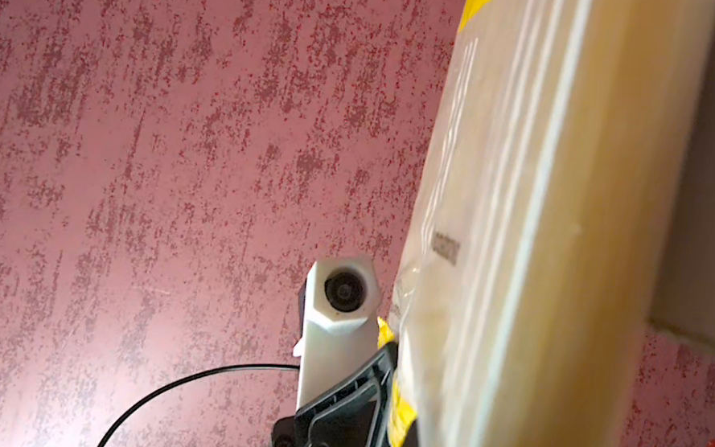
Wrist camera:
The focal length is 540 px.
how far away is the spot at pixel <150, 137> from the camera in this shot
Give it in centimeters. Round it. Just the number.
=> 56
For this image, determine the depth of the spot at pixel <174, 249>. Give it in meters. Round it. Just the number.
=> 0.58
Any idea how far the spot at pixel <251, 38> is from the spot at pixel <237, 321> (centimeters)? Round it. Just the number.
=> 26
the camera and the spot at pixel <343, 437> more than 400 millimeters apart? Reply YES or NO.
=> NO
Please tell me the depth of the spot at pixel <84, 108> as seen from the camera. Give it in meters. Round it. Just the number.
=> 0.56
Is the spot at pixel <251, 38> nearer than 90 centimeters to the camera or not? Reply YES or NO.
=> YES
